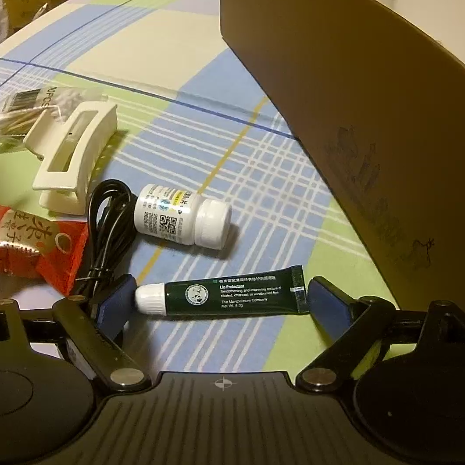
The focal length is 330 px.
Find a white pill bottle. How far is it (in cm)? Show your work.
Location: (185, 217)
Endpoints: (135, 204), (228, 228)
Apparent size = sqrt((228 - 135)^2 + (228 - 204)^2) = 96 px
Physical size: about 4.9 cm
Distance = focal length * physical size / apparent size = 330 * 4.9 / 96 = 16.8 cm
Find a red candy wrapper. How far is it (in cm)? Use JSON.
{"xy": [17, 243], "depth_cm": 14.2}
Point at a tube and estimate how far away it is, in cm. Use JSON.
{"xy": [276, 293], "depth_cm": 15.3}
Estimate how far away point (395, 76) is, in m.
0.113
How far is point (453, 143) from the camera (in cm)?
9.4
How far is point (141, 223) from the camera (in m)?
0.166
